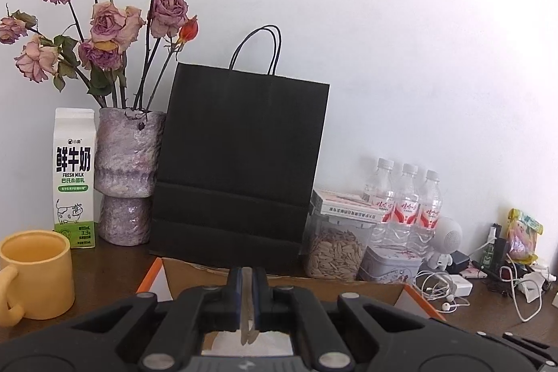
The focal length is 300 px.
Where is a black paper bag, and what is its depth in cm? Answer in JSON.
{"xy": [241, 140], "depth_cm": 46.7}
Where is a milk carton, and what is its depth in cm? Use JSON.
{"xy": [73, 137], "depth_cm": 40.7}
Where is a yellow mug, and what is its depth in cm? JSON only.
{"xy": [33, 286], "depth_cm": 25.1}
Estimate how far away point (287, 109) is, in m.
0.453
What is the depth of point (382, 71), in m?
0.537
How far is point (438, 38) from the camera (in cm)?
51.4
